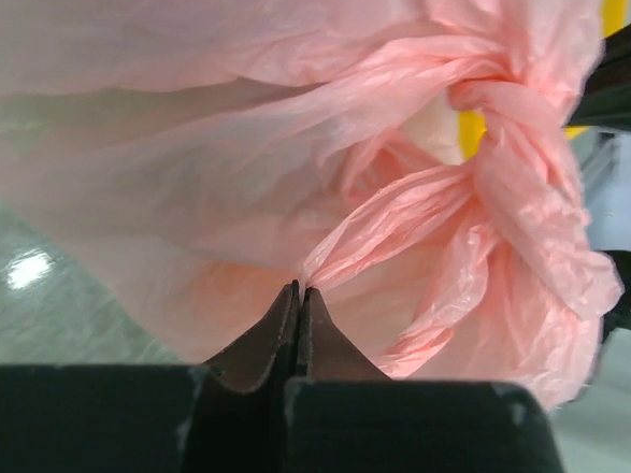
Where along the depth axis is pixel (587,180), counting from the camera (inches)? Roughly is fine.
Seen from the camera, pixel (587,180) lies at a depth of 25 in.
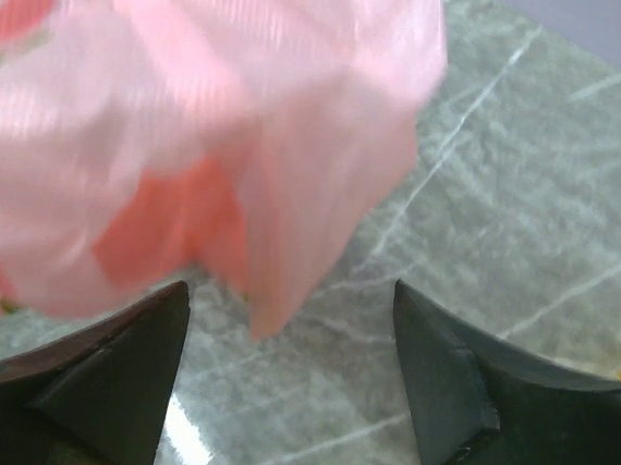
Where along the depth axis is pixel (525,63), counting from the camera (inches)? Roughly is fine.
Seen from the camera, pixel (525,63) lies at a depth of 16 in.
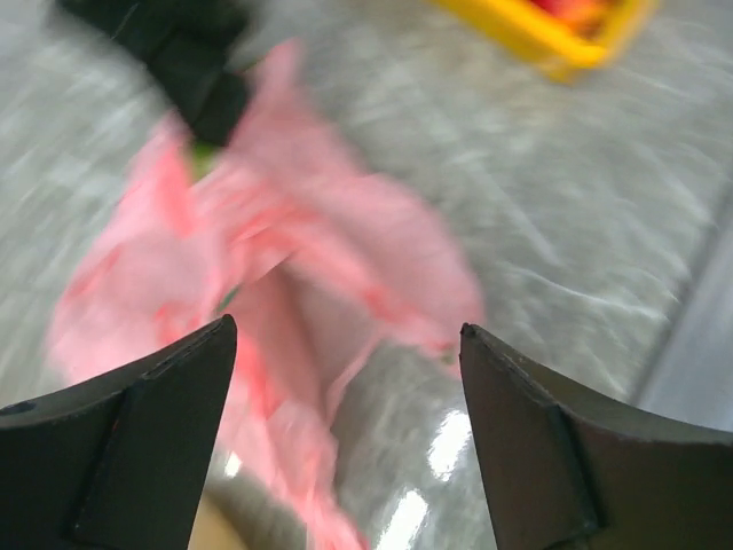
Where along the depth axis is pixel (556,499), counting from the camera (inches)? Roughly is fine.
Seen from the camera, pixel (556,499) lies at a depth of 3 in.
